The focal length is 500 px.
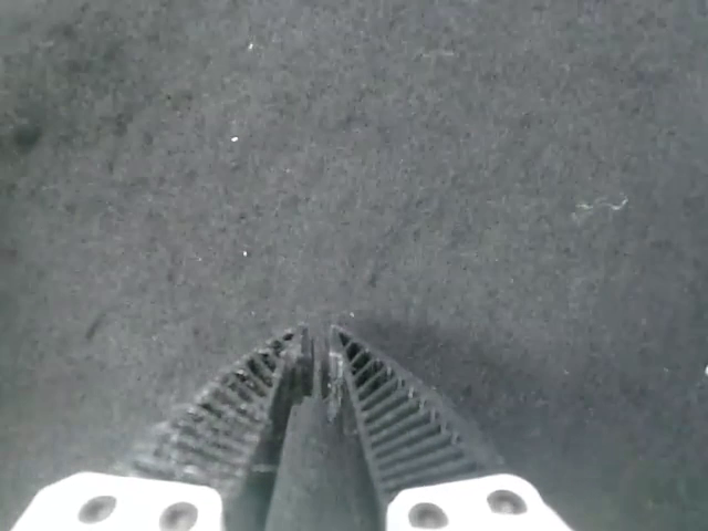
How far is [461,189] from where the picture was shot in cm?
13.8

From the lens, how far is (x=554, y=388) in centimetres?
12.8

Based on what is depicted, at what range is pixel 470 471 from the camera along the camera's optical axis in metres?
0.09

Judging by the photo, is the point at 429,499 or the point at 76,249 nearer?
the point at 429,499

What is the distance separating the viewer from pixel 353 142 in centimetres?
14.0

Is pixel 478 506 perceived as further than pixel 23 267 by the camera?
No

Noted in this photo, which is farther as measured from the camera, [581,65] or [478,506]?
[581,65]

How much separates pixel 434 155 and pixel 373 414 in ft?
0.24

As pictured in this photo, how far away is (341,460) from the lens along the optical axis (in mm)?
129

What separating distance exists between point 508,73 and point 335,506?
124 millimetres

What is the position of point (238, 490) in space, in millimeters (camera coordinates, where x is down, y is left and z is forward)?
(37, 17, 81)

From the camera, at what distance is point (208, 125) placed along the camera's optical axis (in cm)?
14.3

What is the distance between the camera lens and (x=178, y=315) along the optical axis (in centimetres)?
13.4

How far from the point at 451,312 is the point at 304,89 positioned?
74 mm

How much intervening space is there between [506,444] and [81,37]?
0.532 feet

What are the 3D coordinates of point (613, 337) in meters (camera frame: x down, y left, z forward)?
(0.020, -0.068, 0.129)

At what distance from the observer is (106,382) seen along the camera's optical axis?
5.25 inches

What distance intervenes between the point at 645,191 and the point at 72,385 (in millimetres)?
162

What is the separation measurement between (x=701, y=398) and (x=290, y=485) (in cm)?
10.6

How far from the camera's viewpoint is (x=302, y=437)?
5.10 inches

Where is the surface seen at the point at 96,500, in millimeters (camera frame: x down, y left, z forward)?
(36, 38, 76)
